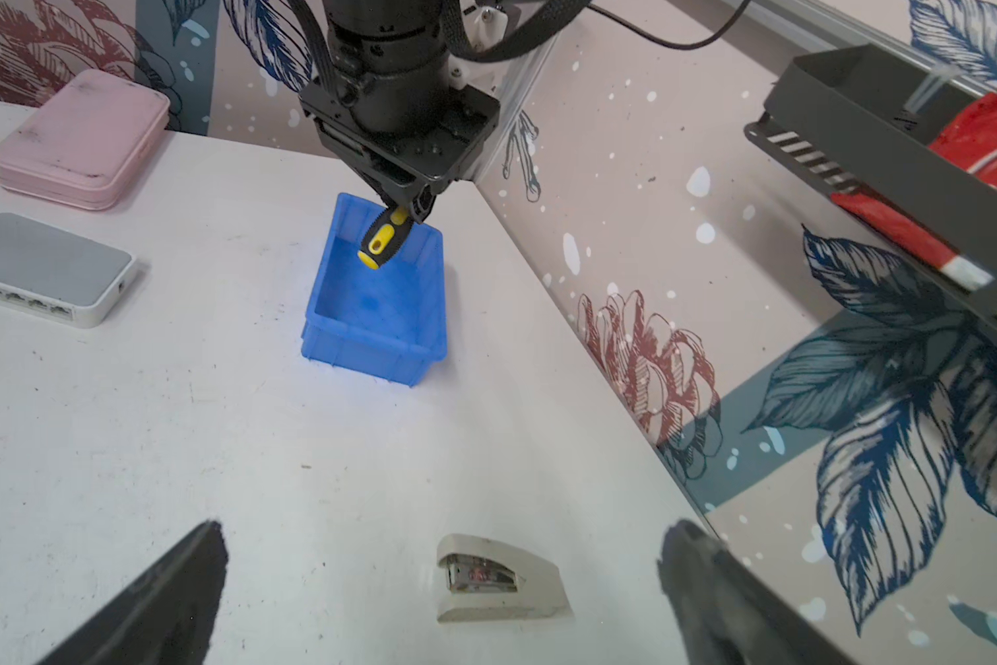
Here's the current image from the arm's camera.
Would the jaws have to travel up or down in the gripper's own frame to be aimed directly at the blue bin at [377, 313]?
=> Down
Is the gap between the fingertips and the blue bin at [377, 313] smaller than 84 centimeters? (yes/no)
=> Yes
